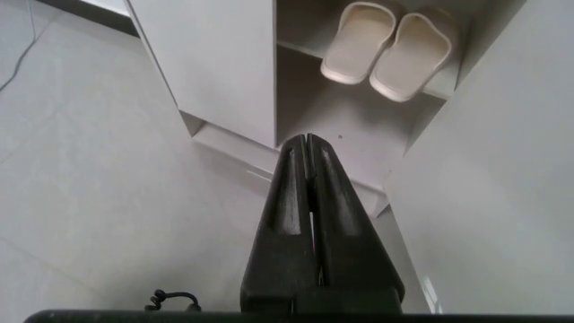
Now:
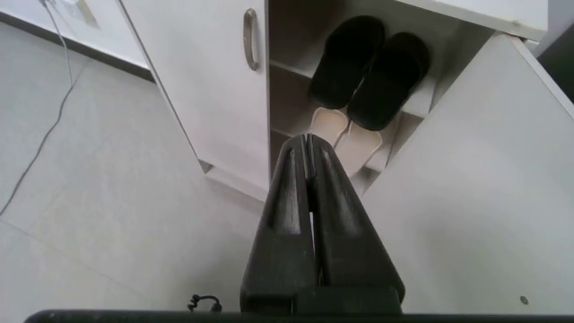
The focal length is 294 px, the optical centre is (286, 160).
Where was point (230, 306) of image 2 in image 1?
[216, 307]
